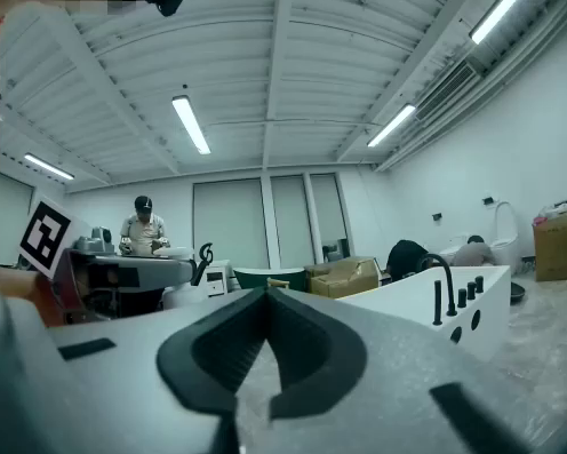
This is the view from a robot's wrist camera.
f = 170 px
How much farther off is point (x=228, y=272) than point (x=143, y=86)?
Approximately 1.89 m

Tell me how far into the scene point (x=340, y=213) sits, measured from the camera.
Approximately 3.98 m

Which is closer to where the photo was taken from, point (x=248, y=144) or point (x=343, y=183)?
Point (x=248, y=144)

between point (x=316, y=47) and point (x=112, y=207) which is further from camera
Point (x=112, y=207)

